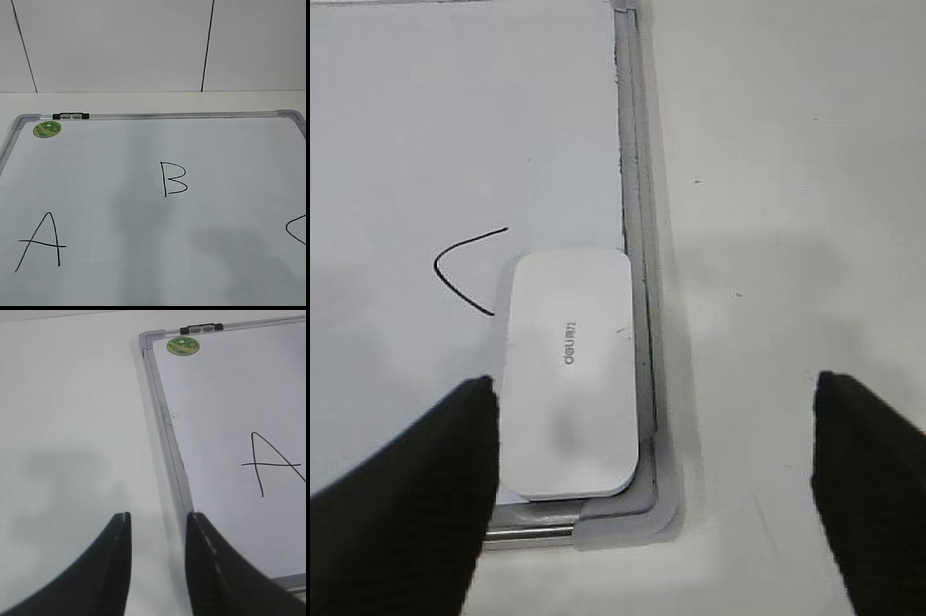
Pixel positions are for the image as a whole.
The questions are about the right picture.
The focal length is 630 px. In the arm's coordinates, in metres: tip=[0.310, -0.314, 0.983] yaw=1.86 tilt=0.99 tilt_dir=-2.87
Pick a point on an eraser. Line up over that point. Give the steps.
Eraser: pixel (570, 372)
Spot straight below the gripper: (637, 568)
Gap right in the picture ~ -0.032 m
Gap up in the picture ~ 0.078 m
Picture right, in the arm's axes = (cos(yaw), sin(yaw)) = (cos(1.86), sin(1.86)) = (-0.285, 0.958)
Picture up, in the arm's axes = (-sin(yaw), cos(yaw)) = (-0.958, -0.285)
Move = gap right * picture right + gap up * picture up = -0.032 * (-0.285, 0.958) + 0.078 * (-0.958, -0.285) = (-0.066, -0.053) m
New position = tip + move = (0.310, -0.314) + (-0.066, -0.053) = (0.244, -0.367) m
Length of the move = sqrt((-0.066)**2 + (-0.053)**2) = 0.085 m
Lined up before moving (within 0.02 m)? 0.085 >= 0.02, so no
